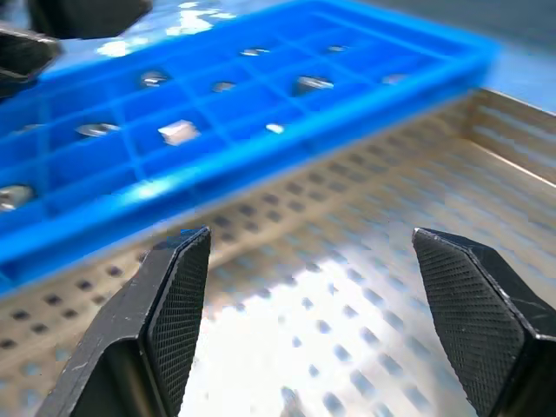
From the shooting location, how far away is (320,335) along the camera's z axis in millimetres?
161

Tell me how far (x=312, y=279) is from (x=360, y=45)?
0.225 meters

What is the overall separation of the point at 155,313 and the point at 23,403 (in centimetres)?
14.4

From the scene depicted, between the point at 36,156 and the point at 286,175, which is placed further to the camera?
the point at 36,156

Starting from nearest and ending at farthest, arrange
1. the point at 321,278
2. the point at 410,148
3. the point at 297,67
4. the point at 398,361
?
the point at 398,361, the point at 321,278, the point at 410,148, the point at 297,67

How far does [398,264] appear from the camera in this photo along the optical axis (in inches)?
7.18

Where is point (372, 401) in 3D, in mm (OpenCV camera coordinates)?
(41, 78, 139)

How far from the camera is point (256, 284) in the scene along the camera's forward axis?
18.5 cm

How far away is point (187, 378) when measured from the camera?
77 mm

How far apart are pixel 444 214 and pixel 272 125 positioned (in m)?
0.125

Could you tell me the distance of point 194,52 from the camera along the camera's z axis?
0.338 m

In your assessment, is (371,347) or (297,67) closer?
(371,347)

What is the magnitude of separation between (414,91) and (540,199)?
0.098 meters

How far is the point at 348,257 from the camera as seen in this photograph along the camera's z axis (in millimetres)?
190

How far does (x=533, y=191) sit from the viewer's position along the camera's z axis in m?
0.205

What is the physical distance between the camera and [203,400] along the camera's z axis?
0.146m

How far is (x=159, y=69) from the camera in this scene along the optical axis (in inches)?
12.98

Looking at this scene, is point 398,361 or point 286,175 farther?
point 286,175

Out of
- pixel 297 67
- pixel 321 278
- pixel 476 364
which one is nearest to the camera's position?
pixel 476 364

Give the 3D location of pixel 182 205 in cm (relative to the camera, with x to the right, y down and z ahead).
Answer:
(-4.4, -0.2, 17.0)

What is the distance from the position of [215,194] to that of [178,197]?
0.060 feet

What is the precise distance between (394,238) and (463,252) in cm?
11.9

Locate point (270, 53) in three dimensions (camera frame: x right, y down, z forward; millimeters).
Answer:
(-2, -146, 320)
